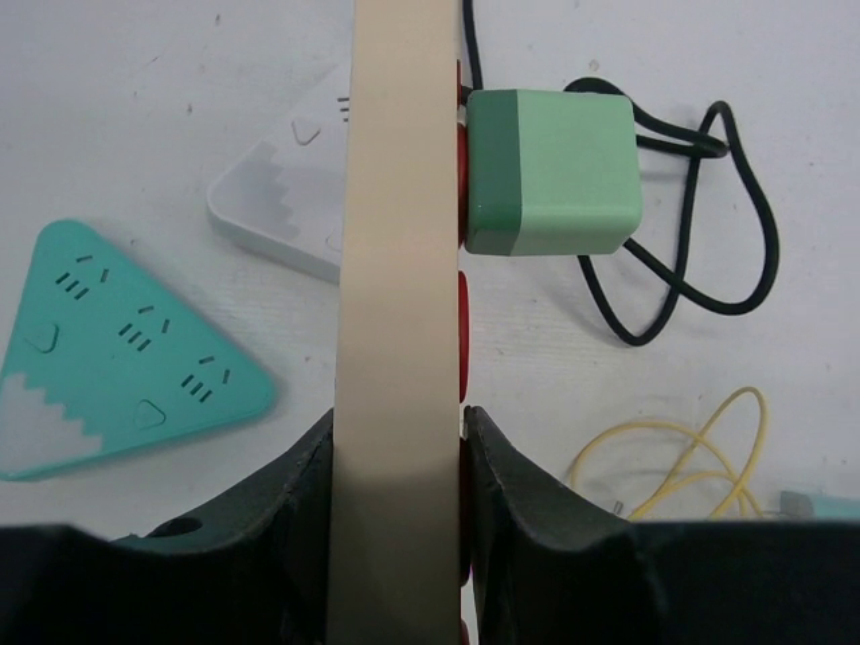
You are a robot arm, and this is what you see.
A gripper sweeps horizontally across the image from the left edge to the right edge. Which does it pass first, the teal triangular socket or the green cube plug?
the teal triangular socket
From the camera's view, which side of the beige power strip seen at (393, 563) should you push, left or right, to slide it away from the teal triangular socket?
left
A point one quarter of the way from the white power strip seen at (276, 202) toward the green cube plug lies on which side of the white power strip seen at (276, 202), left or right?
right
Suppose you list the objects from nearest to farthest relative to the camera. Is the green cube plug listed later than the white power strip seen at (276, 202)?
no
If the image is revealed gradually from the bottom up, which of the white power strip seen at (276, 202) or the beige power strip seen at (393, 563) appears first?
the beige power strip
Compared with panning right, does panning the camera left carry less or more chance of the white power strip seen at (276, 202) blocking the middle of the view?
more
